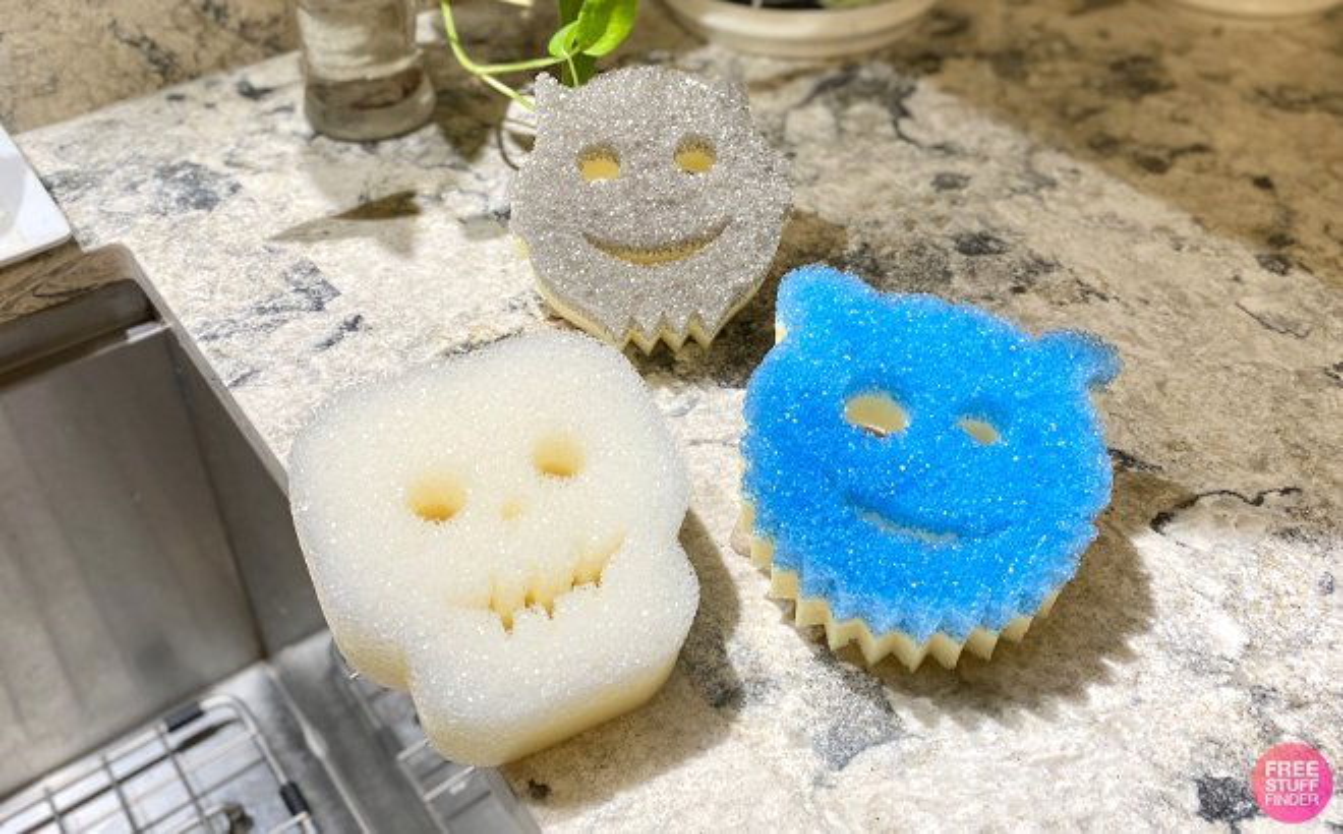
Out of the silver glitter sponge at (650, 204) and the white skull sponge at (501, 542), which is closer in?
the white skull sponge

How far into the scene is the spot at (617, 393), counting from the camera? In centimetres, please.
about 45.5 centimetres

How far back is the spot at (41, 84) relative to the spot at (1120, 617), as seen by the camera? In centimetres, please.
about 13.5 centimetres

